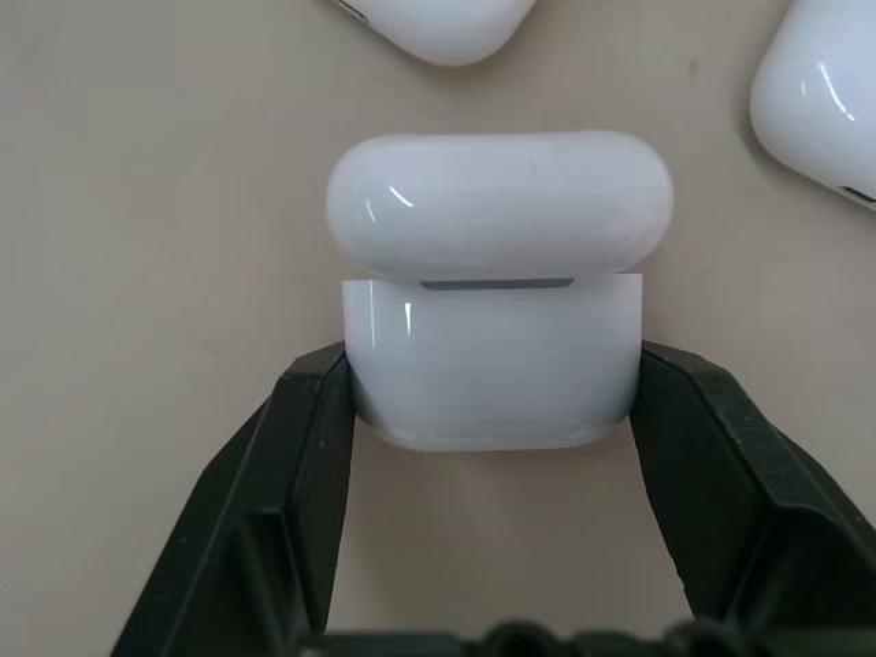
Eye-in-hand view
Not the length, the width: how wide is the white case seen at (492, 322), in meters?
0.05 meters

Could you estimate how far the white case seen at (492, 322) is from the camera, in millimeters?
84 millimeters

